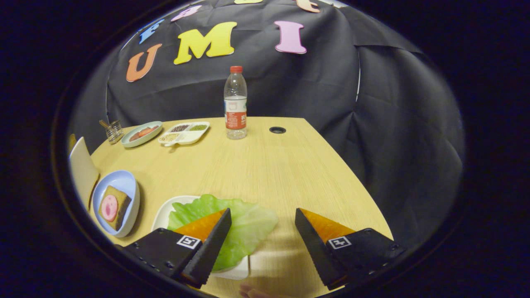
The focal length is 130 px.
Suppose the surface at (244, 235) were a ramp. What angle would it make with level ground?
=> 10°
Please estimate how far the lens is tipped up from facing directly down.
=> 56°
